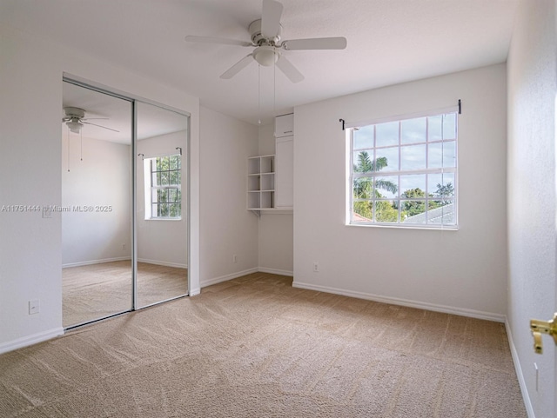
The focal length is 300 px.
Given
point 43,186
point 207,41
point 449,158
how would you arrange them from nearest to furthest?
point 207,41
point 43,186
point 449,158

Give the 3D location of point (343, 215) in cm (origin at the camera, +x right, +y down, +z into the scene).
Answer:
(88, 8, 403)

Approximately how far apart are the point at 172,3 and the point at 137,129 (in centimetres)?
170

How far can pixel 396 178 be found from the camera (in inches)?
147

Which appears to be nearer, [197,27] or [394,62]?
[197,27]

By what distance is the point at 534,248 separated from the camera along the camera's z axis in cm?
161

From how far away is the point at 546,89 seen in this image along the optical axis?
4.48 feet

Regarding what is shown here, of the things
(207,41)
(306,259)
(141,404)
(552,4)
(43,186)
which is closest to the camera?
(552,4)

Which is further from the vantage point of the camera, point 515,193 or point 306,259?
point 306,259

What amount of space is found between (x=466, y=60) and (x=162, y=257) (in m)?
4.06

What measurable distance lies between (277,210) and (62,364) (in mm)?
3586

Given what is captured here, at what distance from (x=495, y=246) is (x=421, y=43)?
215 cm

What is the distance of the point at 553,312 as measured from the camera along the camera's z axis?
1194mm

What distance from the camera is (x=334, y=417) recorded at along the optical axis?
5.48 feet

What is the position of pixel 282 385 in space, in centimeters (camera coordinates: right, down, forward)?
(3, 118, 198)

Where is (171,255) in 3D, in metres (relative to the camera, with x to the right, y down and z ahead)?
(-1.40, 0.60, 3.84)

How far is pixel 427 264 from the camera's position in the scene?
342 centimetres

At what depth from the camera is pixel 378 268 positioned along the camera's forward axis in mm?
3752

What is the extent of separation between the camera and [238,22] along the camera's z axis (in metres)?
2.38

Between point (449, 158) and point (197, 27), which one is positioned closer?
point (197, 27)

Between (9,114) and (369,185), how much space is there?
3.79 meters

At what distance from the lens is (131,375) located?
2.09 m

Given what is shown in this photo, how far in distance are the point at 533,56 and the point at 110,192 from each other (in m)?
3.78
